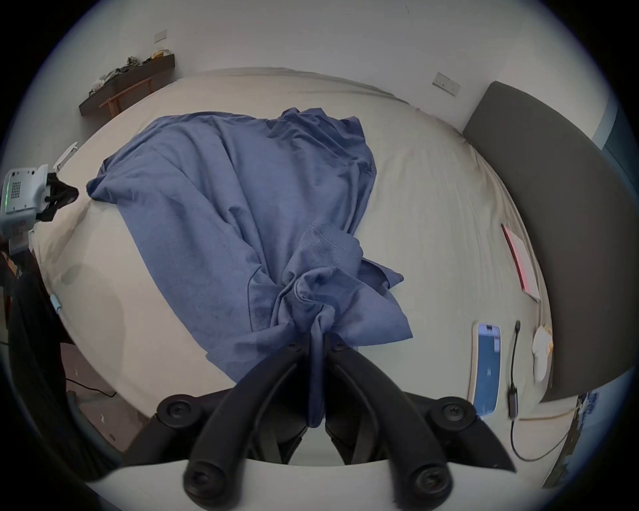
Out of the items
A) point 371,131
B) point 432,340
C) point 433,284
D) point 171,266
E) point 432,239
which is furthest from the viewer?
point 371,131

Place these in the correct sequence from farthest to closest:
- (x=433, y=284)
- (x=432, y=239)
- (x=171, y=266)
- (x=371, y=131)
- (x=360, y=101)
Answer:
(x=360, y=101), (x=371, y=131), (x=432, y=239), (x=433, y=284), (x=171, y=266)

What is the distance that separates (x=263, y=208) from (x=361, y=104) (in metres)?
0.639

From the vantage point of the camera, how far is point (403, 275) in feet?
0.727

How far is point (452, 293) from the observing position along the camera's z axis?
0.729ft

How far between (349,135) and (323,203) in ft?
0.740

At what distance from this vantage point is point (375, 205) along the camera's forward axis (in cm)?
27.2

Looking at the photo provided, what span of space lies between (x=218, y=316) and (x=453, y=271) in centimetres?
31.4

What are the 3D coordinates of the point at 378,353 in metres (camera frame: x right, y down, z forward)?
(0.061, 0.103, 0.175)

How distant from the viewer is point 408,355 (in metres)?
0.178

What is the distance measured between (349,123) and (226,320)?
0.449 meters

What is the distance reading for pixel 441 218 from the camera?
29.7 cm

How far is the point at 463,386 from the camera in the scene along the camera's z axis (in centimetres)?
16.2

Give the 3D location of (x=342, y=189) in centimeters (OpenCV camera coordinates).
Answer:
(3.3, -9.5, 26.0)

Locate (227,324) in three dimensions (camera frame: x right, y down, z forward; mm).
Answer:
(-84, 62, 152)

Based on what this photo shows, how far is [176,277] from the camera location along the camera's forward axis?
165 mm

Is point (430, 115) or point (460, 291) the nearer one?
point (460, 291)

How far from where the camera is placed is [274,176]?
25.4cm

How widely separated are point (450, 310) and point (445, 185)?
317 mm

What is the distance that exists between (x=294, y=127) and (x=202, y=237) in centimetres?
26.6

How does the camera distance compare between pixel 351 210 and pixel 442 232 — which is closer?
pixel 351 210

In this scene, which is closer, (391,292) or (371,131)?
(391,292)

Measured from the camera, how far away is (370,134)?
403 millimetres
